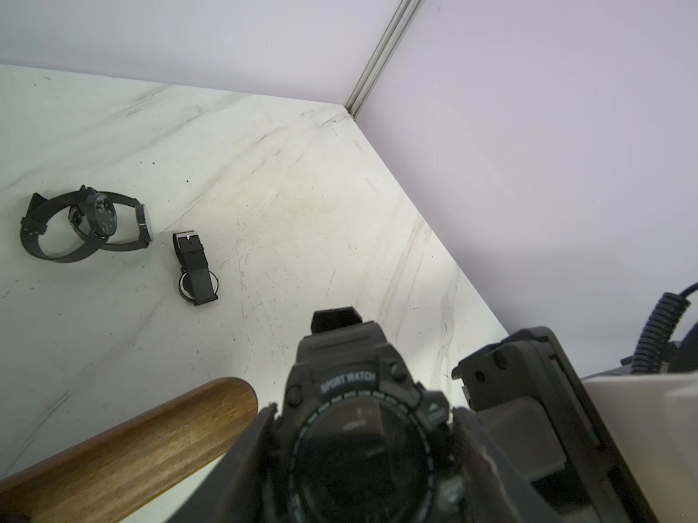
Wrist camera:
[request] How much lateral travel brings the tool tip in line with the black sport watch at column 353, row 435, in cm?
[reply] left by 0.4cm
